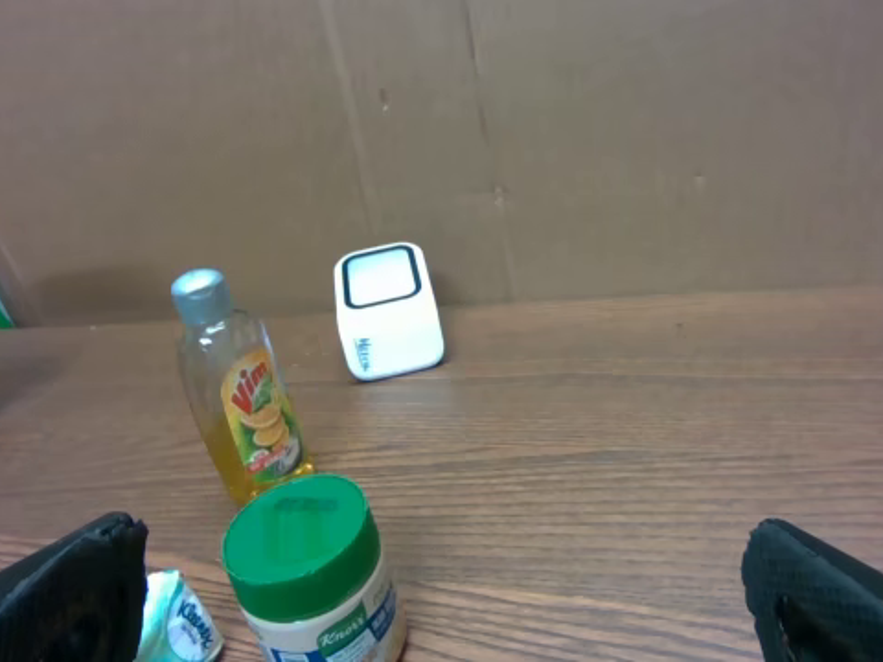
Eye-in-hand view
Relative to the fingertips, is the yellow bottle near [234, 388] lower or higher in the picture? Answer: Higher.
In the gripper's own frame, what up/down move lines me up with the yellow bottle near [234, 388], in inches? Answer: Down: 4.6 in.
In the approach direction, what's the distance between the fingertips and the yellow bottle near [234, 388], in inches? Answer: ~9.7 in.
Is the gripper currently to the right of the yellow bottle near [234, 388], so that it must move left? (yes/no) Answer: Yes.
